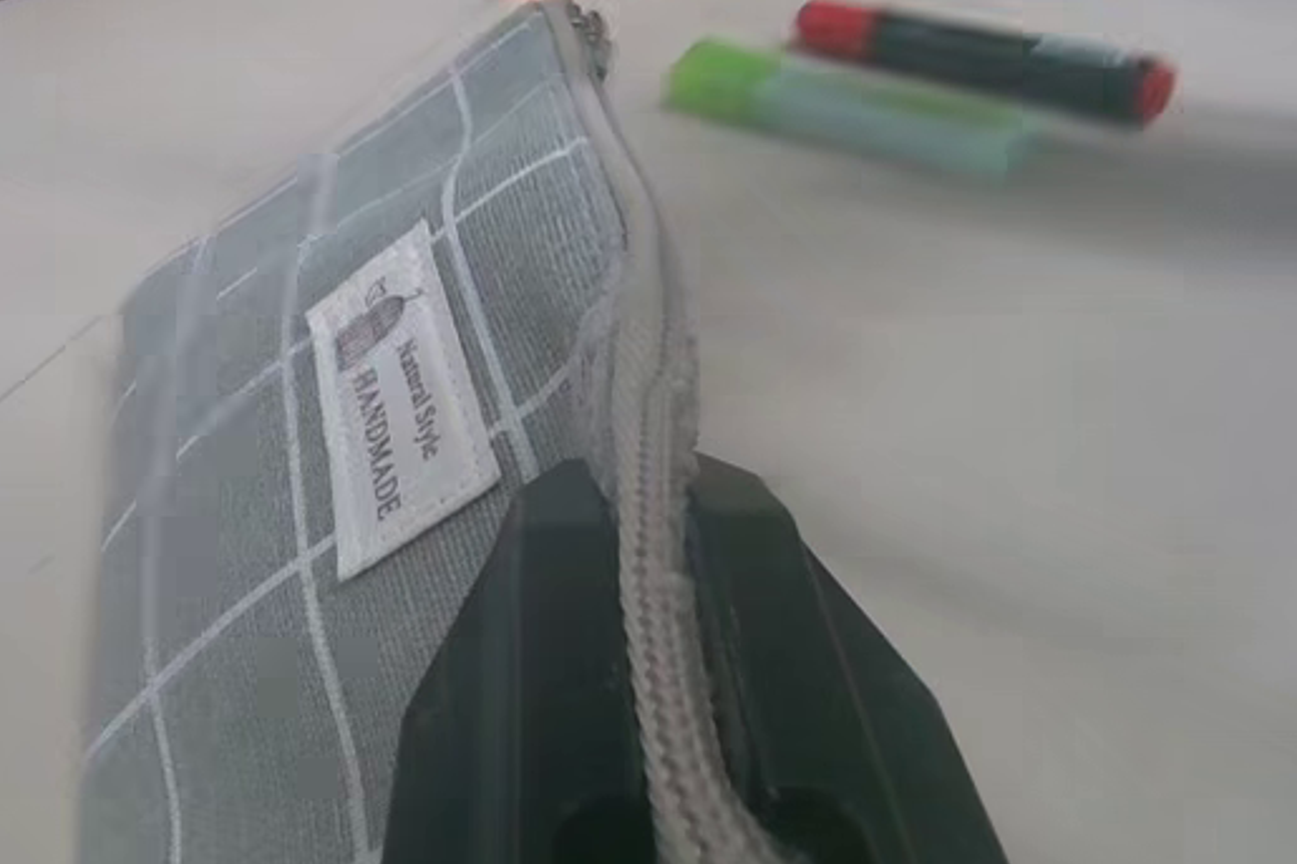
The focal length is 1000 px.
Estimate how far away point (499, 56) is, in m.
0.167
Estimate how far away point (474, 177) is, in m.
0.146
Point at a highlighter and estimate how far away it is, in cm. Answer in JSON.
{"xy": [842, 107], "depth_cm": 29.3}
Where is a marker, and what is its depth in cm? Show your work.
Position in the image: (980, 54)
Edges: (794, 27), (1171, 97)
Size in pixels = sqrt((1171 - 794)**2 + (97 - 27)**2) = 383 px
True size ~ 12.5 cm
Depth = focal length * true size / size in pixels = 1000 * 12.5 / 383 = 32.6 cm
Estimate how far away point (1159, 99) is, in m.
0.285
